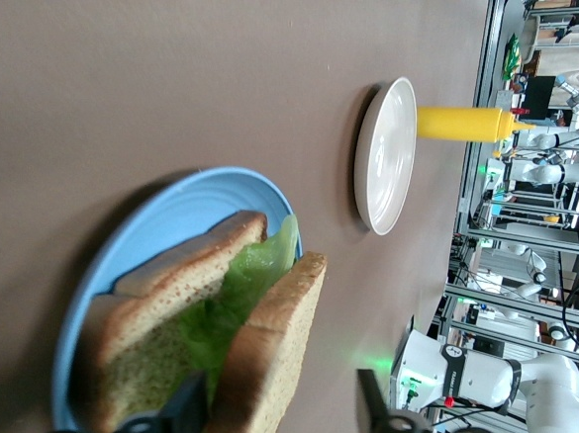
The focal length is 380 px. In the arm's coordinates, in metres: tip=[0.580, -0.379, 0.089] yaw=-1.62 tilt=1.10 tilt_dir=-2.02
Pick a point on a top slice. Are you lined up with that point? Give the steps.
Top slice: pixel (268, 367)
Going straight down, the gripper lands at: (279, 385)
Offset right in the image ≈ -0.014 m
Offset up in the image ≈ 0.024 m
Image right, in the arm's axes = (cos(yaw), sin(yaw)) = (cos(-1.62), sin(-1.62)) = (-0.049, -0.999)
Image up, in the arm's axes = (-sin(yaw), cos(yaw)) = (0.999, -0.049)
Move = offset right × image right + offset up × image up = -0.014 × (-0.049, -0.999) + 0.024 × (0.999, -0.049) = (0.025, 0.013) m
Goal = tip + move = (0.580, -0.379) + (0.025, 0.013) = (0.605, -0.366) m
Distance to move = √(0.025² + 0.013²) = 0.028 m
Lined up (within 0.02 m)? 0.028 ≥ 0.02, so no
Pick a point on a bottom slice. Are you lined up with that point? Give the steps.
Bottom slice: pixel (144, 330)
Going straight down, the gripper lands at: (279, 385)
Offset right in the image ≈ -0.010 m
Offset up in the image ≈ 0.011 m
Image right, in the arm's axes = (cos(yaw), sin(yaw)) = (cos(-1.62), sin(-1.62)) = (-0.049, -0.999)
Image up, in the arm's axes = (-sin(yaw), cos(yaw)) = (0.999, -0.049)
Move = offset right × image right + offset up × image up = -0.010 × (-0.049, -0.999) + 0.011 × (0.999, -0.049) = (0.011, 0.009) m
Goal = tip + move = (0.580, -0.379) + (0.011, 0.009) = (0.591, -0.370) m
Distance to move = √(0.011² + 0.009²) = 0.014 m
Lined up (within 0.02 m)? 0.014 < 0.02, so yes
